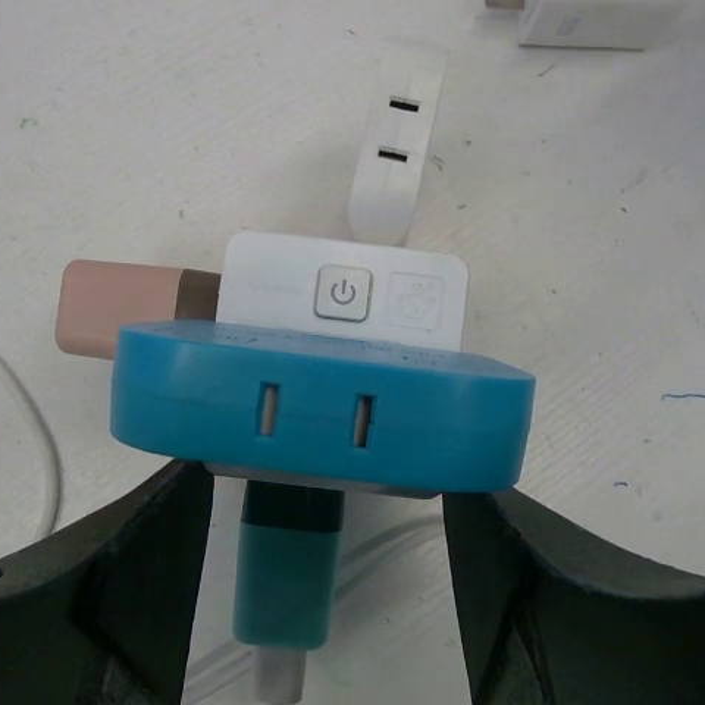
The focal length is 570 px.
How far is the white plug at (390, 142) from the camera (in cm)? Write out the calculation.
True size ≈ 1.5 cm
Edge pixels: (364, 136), (426, 150)
Size in pixels = sqrt((426 - 364)^2 + (150 - 136)^2) = 64 px
Distance from the camera = focal length * true size / size in pixels = 570 * 1.5 / 64 = 13.4 cm
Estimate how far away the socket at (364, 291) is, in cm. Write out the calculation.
True size ≈ 5.6 cm
Edge pixels: (222, 274), (464, 303)
Size in pixels = sqrt((464 - 222)^2 + (303 - 274)^2) = 244 px
Distance from the camera = focal length * true size / size in pixels = 570 * 5.6 / 244 = 13.1 cm
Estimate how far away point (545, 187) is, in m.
0.23
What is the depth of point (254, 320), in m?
0.13
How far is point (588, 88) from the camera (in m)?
0.23
